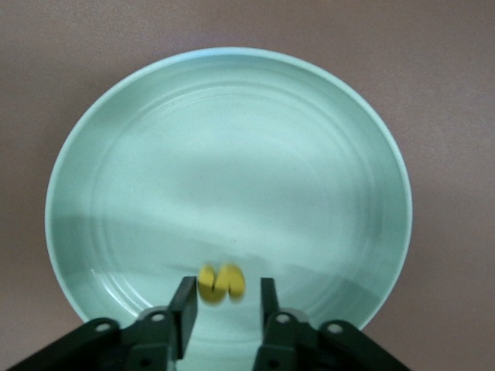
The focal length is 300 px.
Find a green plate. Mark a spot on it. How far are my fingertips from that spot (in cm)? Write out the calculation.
Where the fingertips would meet: pixel (229, 295), depth ~ 16.4 cm
Green plate: pixel (240, 156), depth ~ 17.3 cm
Ahead = object depth - fingertip depth = 17.3 - 16.4 = 0.9 cm
Right of the fingertips ~ 0.5 cm
Down from the fingertips ~ -7.7 cm
Total distance = sqrt(ahead**2 + right**2 + down**2) = sqrt(0.9**2 + 0.5**2 + (-7.7)**2) = 7.8 cm
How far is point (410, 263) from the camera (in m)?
0.204
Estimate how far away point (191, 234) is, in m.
0.183
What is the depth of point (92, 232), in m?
0.170
